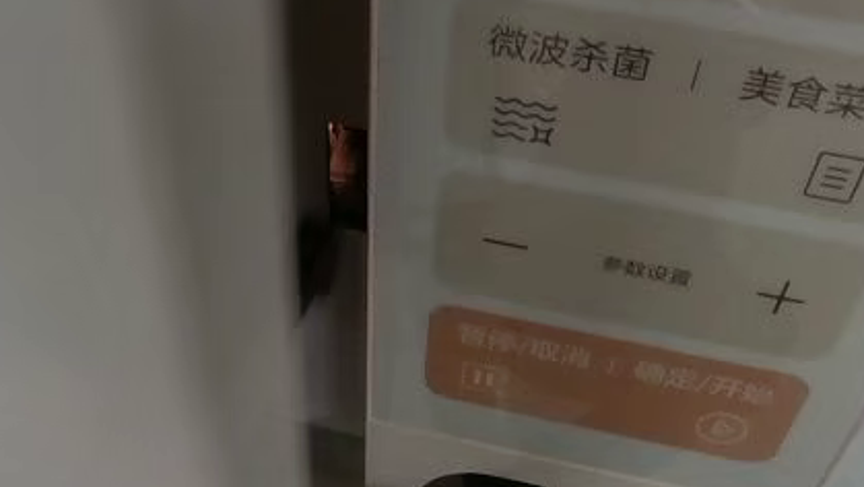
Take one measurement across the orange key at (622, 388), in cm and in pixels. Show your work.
Physical size ≈ 5.9 cm
Opposite edges: (427, 349), (793, 423)
Size in pixels = √((793 - 427)² + (423 - 349)²) = 373 px
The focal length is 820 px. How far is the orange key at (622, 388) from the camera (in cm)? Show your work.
Distance = focal length · physical size / size in pixels = 820 · 5.9 / 373 = 13.0 cm
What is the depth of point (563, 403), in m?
0.14
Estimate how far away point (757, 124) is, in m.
0.10
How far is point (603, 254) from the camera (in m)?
0.11
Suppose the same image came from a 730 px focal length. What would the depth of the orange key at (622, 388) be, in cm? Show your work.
Distance = focal length · physical size / size in pixels = 730 · 5.9 / 373 = 11.5 cm
